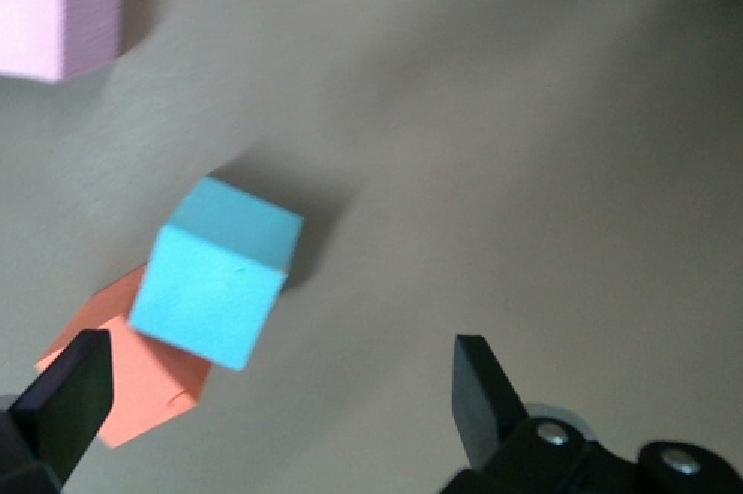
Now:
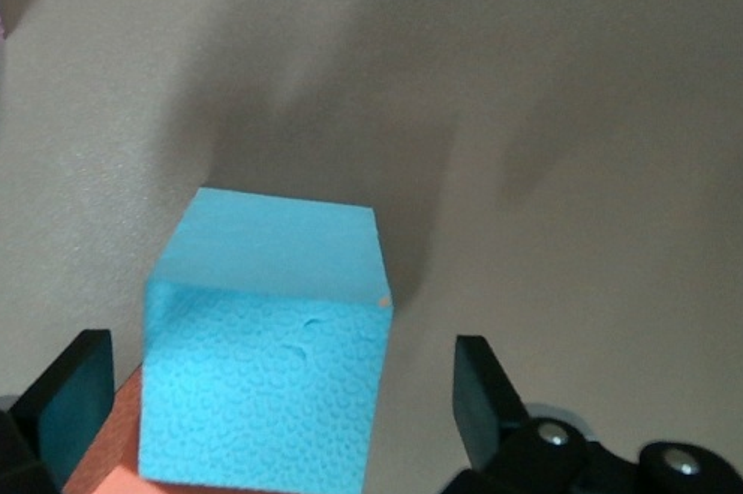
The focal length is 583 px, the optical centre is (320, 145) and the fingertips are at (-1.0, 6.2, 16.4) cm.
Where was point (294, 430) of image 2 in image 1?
[218, 322]
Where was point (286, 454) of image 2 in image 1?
[211, 334]
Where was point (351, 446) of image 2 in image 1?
[245, 340]
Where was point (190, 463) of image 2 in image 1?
[159, 324]
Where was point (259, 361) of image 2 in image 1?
[208, 282]
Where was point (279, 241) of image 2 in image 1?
[239, 222]
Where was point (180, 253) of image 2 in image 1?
[183, 213]
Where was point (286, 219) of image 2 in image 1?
[250, 209]
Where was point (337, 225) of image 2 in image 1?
[277, 221]
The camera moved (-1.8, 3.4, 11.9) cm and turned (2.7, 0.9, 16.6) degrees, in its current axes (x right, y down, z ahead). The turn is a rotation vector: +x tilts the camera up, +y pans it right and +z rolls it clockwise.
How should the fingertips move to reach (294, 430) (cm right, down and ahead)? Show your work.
Match in image 1: (218, 322)
Lens distortion: small
Corrected for the turn = (218, 322) rotated by (-2.7, -0.9, -16.6) degrees = (267, 376)
Shift in y = 376 - 430 = -54 px
Pixels from centre = 376 - 145 = 231 px
Depth = (focal length · move down - pixels from centre · move ahead) / shift = (583 · 3.4 - 231 · 11.9) / (-54) = (1982.2 - 2748.9) / (-54) = -766.7 / (-54) = 14.2 cm
Right of the camera = (x - centre x) · depth / focal length = (294 - 320) · 14.2 / 583 = -0.6 cm
Down from the camera = (y - centre y) · depth / focal length = (430 - 145) · 14.2 / 583 = 6.9 cm
From the fingertips = (right, down, depth) - fingertips = (-0.6, 6.9, 14.2) - (-1.0, 6.2, 16.4) = (0.4, 0.7, -2.2) cm
Is that point where the fingertips would close? yes
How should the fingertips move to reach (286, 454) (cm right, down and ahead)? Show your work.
Match in image 1: (211, 334)
Lens distortion: small
Corrected for the turn = (211, 334) rotated by (-2.7, -0.9, -16.6) degrees = (263, 390)
Shift in y = 390 - 454 = -64 px
Pixels from centre = 390 - 145 = 245 px
Depth = (focal length · move down - pixels from centre · move ahead) / shift = (583 · 3.4 - 245 · 11.9) / (-64) = (1982.2 - 2915.5) / (-64) = -933.3 / (-64) = 14.6 cm
Right of the camera = (x - centre x) · depth / focal length = (286 - 320) · 14.6 / 583 = -0.9 cm
Down from the camera = (y - centre y) · depth / focal length = (454 - 145) · 14.6 / 583 = 7.7 cm
From the fingertips = (right, down, depth) - fingertips = (-0.9, 7.7, 14.6) - (-1.0, 6.2, 16.4) = (0.1, 1.5, -1.8) cm
Is that point where the fingertips would close? maybe
